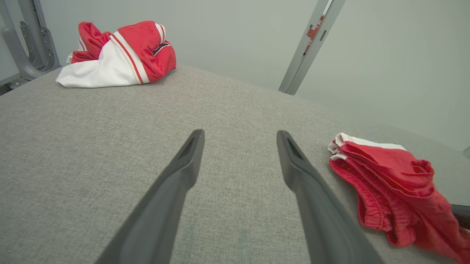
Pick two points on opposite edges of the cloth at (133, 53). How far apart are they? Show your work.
True span ≈ 17.3 cm
Edge pixels: (72, 55), (174, 53)
Span in the image = √((174 - 72)² + (55 - 53)²) = 102 px
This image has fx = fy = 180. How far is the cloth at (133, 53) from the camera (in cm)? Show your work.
Distance from the camera = focal length × true span / span in the image = 180 × 17.3 / 102 = 30.5 cm
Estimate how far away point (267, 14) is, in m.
0.584
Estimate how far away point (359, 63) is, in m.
0.647
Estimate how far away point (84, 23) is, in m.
0.301
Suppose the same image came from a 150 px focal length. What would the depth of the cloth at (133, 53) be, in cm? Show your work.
Distance from the camera = focal length × true span / span in the image = 150 × 17.3 / 102 = 25.4 cm
